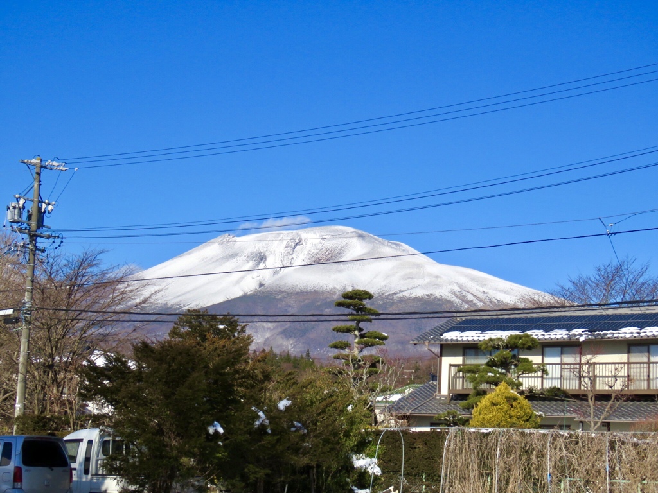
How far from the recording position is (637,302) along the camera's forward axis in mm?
16469

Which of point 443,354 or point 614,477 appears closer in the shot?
point 614,477

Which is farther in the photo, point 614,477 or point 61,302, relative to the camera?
point 61,302

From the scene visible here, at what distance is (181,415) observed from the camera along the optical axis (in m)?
13.0

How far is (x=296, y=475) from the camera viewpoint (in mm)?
16375

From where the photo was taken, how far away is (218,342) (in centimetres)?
1714

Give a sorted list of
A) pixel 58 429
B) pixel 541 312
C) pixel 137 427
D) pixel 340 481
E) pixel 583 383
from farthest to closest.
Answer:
pixel 541 312, pixel 583 383, pixel 58 429, pixel 340 481, pixel 137 427

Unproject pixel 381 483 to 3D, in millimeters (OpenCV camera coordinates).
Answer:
(1300, 5879, 18547)

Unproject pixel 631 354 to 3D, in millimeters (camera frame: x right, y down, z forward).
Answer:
(11894, 4260, 29391)

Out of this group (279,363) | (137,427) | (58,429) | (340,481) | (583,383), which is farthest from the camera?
(279,363)

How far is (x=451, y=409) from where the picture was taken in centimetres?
3089

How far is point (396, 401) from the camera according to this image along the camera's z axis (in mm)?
34844

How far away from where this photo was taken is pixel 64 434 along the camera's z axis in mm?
22344

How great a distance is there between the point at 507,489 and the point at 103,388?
329 inches

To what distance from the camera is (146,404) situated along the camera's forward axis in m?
13.1

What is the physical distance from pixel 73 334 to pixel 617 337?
2237cm

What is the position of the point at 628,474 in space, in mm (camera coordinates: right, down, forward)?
(5612, 4286, 14016)

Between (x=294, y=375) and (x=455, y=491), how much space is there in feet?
18.7

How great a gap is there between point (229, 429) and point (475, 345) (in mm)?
20246

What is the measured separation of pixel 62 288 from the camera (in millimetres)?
31672

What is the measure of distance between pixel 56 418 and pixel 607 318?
22.7 m

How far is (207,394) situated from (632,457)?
802 centimetres

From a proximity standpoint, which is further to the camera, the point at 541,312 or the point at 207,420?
the point at 541,312
